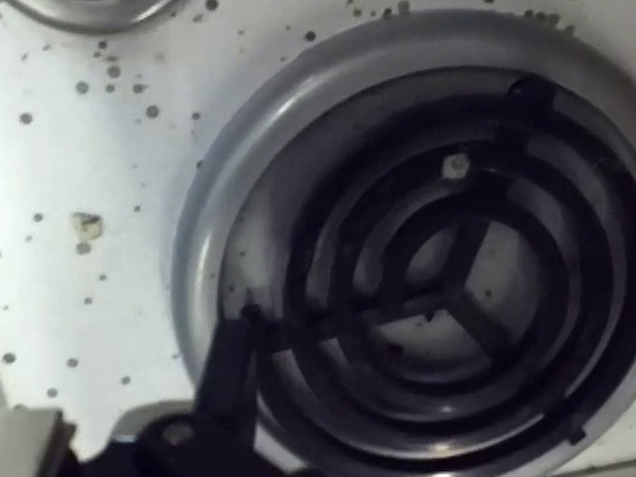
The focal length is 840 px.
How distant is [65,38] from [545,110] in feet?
0.371

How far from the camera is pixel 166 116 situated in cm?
20.3

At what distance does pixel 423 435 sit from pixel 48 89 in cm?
13.1

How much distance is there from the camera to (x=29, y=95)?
198 millimetres

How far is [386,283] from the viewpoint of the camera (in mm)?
211

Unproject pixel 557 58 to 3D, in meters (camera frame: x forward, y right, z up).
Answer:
(0.199, 0.057, 0.043)

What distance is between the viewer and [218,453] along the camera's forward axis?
0.105 m

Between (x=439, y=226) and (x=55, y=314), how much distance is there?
0.100 m

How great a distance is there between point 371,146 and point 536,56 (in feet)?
0.146

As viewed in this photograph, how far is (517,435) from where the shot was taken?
0.231 m

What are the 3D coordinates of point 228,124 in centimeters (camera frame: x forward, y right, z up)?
(20.3, -2.1, 2.7)

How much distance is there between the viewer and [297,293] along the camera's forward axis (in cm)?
21.1

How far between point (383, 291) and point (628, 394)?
0.259 feet

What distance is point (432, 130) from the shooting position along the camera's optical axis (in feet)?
0.651

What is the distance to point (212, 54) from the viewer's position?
19.9 cm

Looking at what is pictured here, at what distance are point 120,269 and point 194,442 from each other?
0.113 m

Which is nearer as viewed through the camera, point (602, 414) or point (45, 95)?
point (45, 95)

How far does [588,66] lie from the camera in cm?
20.2

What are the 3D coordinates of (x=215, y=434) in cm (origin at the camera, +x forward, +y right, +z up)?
(11.0, -1.3, -2.6)
